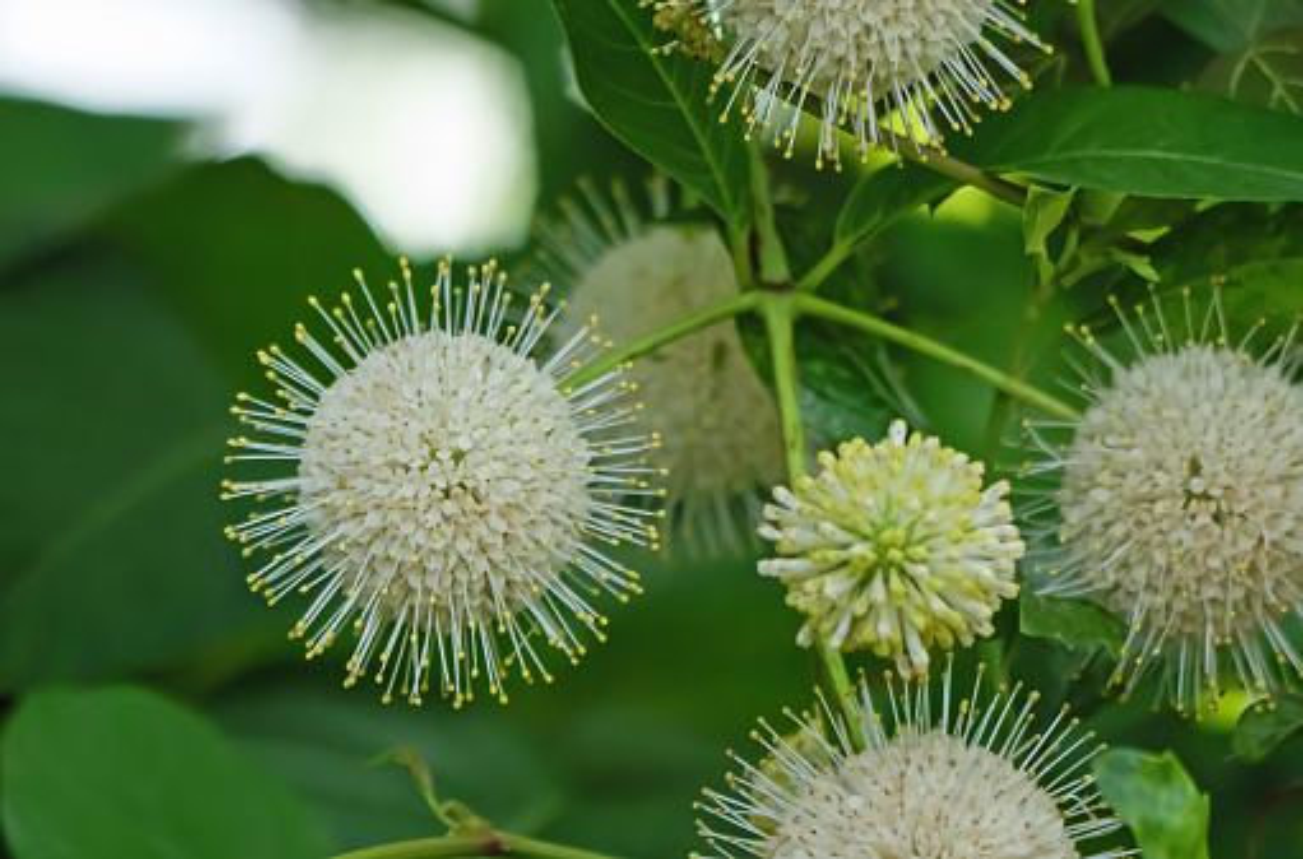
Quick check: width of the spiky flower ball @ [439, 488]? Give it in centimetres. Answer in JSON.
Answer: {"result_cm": 3.5}
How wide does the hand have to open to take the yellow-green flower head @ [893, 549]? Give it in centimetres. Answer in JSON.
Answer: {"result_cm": 2.0}
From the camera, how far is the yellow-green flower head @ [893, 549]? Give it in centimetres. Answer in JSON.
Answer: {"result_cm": 19.9}
